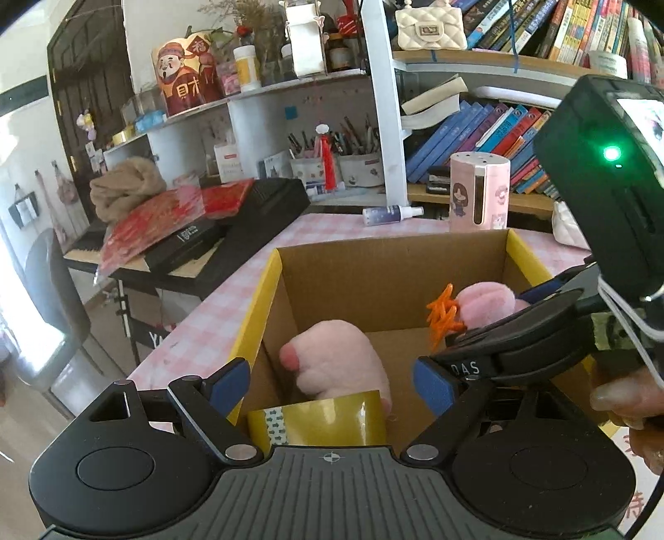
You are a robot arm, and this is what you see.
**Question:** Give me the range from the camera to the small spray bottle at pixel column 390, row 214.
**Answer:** ~566mm

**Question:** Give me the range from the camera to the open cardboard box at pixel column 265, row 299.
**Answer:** ~247mm

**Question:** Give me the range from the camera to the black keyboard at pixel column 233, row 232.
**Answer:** ~575mm

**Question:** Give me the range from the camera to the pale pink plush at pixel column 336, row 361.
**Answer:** ~234mm

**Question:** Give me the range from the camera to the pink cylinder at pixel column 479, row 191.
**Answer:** ~331mm

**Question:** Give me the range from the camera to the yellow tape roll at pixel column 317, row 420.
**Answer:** ~145mm

